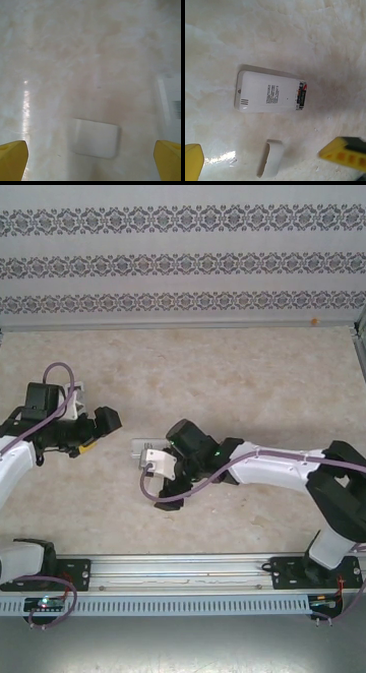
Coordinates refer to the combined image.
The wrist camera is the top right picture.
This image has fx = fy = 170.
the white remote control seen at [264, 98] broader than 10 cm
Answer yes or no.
no
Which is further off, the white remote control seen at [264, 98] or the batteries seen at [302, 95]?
the batteries
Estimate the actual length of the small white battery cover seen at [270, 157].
6.2 cm
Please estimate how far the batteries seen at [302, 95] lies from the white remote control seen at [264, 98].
8.1 cm
